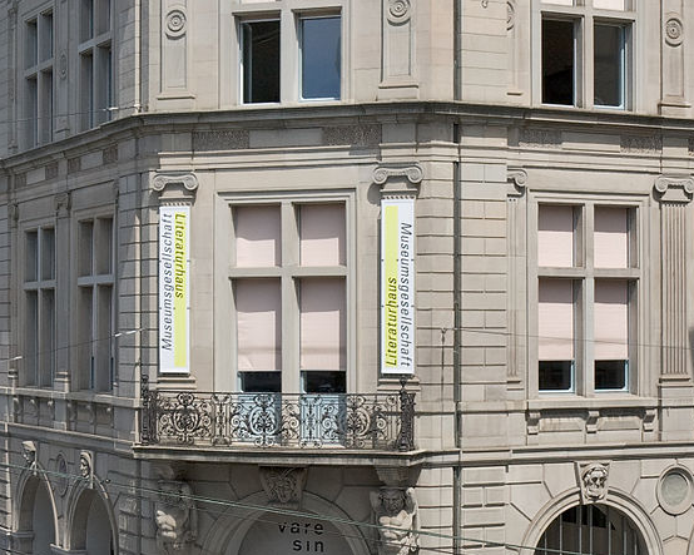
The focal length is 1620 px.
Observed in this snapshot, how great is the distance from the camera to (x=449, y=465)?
2648 cm

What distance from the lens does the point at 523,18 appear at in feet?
90.0

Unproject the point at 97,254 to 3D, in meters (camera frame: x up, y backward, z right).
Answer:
(0.42, -30.43, -4.73)

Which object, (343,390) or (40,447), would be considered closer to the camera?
(343,390)

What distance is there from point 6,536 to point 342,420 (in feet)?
38.3

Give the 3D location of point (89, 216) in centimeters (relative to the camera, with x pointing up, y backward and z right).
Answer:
(116, -3051, -489)

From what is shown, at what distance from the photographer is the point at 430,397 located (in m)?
26.4

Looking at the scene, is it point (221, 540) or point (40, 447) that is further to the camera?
point (40, 447)

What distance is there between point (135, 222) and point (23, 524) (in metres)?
9.25

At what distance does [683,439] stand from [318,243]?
24.3ft

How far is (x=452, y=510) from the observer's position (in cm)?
2651

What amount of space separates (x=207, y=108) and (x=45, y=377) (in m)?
8.58

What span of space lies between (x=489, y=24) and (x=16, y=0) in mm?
12338

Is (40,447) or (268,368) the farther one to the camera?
(40,447)

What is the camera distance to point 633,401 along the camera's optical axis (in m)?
28.4

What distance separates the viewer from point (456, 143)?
26589mm

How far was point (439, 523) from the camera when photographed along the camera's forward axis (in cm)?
2637

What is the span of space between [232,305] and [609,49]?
315 inches

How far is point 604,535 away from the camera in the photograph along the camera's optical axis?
93.9 ft

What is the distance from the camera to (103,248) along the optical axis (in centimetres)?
3036

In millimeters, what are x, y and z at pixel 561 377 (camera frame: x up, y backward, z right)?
(-1688, -28093, 3613)
